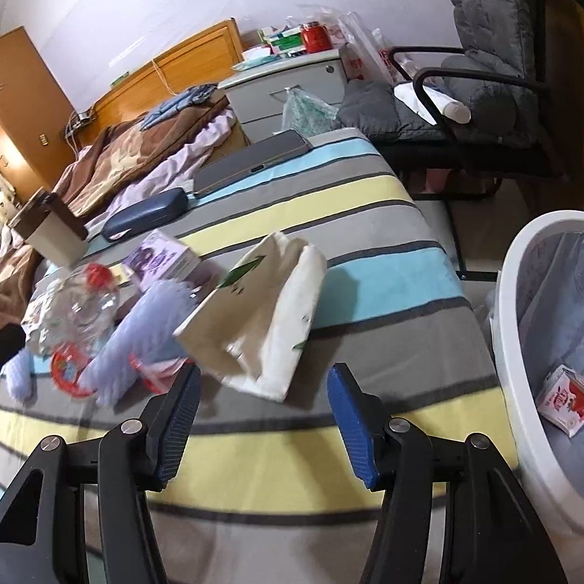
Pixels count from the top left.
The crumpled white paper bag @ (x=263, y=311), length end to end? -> 9.5 cm
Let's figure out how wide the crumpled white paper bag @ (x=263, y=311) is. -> 5.7 cm
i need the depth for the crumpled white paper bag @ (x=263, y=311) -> 16.3 cm
